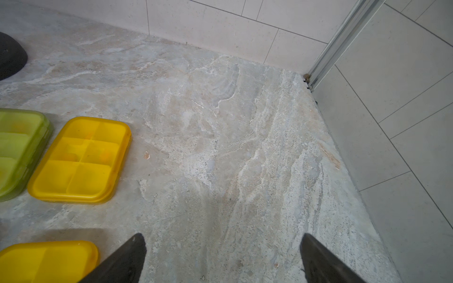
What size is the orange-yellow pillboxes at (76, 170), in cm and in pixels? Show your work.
True size ≈ 9.8 cm
Edge pixels: (66, 202), (94, 117)
Size in pixels = √((94 - 66)² + (202 - 117)²) = 89 px
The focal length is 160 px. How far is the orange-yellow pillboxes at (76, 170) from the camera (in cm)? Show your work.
Depth = focal length · true size / size in pixels = 160 · 9.8 / 89 = 17.6 cm
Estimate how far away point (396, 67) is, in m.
0.29
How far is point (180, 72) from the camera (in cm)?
33.7
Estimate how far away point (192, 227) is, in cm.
18.5
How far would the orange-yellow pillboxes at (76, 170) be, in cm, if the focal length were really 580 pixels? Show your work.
Depth = focal length · true size / size in pixels = 580 · 9.8 / 89 = 63.9 cm
